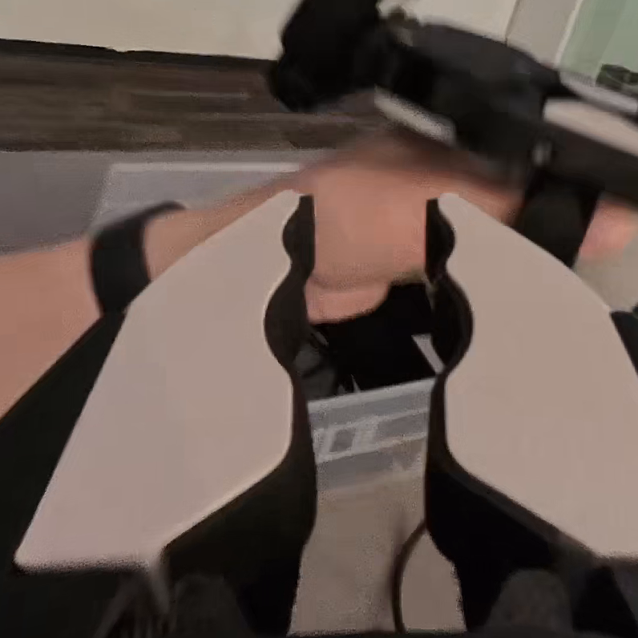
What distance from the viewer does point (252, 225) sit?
0.12m

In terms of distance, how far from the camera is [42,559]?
7.0cm

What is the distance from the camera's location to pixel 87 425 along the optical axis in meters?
0.08

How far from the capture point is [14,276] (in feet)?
0.83

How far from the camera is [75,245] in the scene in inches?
10.02

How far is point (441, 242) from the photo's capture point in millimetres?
114

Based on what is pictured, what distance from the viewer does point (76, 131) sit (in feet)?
7.01

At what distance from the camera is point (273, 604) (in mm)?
326
